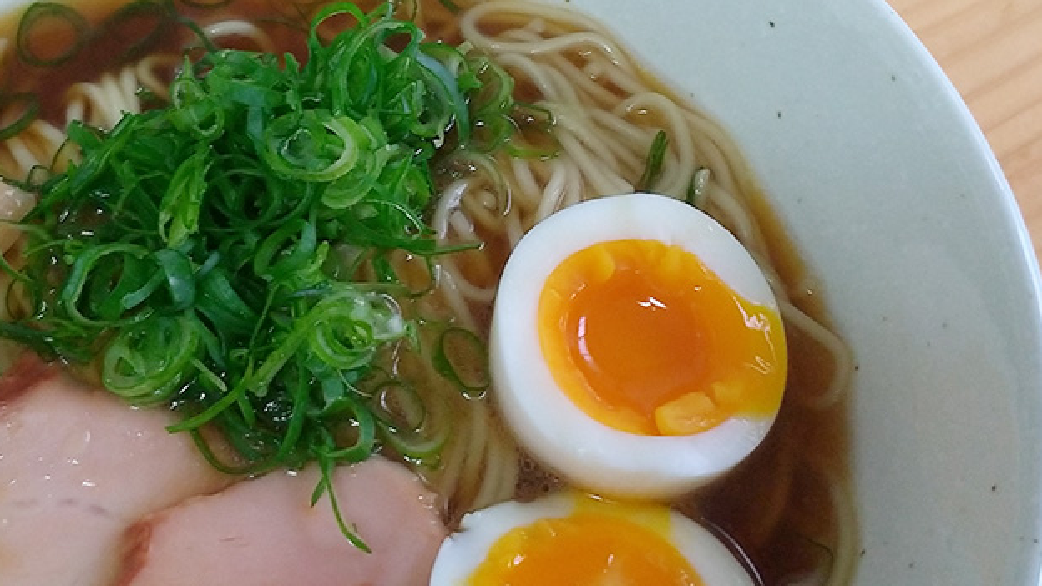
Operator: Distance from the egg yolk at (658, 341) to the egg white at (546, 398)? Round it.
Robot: 0.02m
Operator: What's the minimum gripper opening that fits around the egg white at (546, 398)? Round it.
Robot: 0.04m
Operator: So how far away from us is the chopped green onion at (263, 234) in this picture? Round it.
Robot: 0.24m
